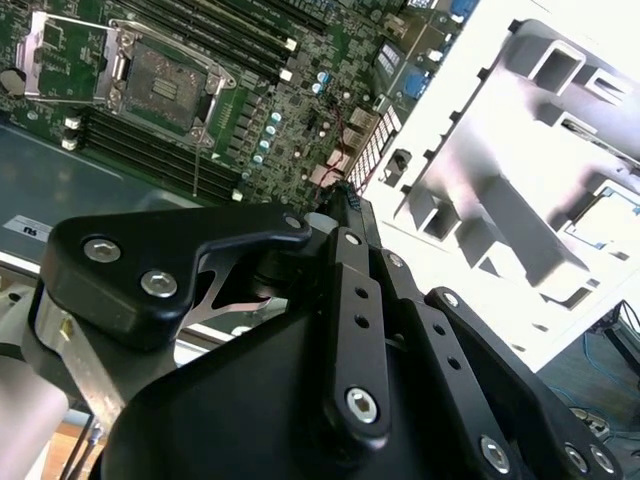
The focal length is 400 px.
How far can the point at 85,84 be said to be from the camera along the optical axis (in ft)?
1.067

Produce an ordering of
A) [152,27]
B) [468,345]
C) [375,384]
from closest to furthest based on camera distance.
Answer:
[375,384] < [468,345] < [152,27]

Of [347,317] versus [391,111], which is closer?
[347,317]

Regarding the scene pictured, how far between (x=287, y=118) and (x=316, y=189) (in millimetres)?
69

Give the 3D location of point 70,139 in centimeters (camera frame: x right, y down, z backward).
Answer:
(-21.1, -8.3, -33.4)

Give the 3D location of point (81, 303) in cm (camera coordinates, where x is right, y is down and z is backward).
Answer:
(-4.4, 1.2, -7.2)

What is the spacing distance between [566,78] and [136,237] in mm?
323

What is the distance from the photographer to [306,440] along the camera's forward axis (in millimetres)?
63

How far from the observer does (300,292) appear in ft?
0.375

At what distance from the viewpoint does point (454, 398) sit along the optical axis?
75 mm

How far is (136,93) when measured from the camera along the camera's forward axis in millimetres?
324

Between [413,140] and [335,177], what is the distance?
14.3 cm

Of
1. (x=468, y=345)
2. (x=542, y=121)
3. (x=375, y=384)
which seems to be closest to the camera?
(x=375, y=384)

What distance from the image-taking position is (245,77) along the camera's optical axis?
317 millimetres

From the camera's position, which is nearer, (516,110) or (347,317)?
(347,317)

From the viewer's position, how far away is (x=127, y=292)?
7.1 centimetres

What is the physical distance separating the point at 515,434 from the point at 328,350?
52mm

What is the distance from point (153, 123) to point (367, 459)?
1.116 feet

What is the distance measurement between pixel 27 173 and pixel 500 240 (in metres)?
0.405

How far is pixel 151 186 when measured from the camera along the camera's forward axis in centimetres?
37.0

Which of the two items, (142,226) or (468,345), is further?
(468,345)

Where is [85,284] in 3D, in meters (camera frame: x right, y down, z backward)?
(-0.042, 0.009, -0.070)

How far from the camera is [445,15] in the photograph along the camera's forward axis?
19.7 cm
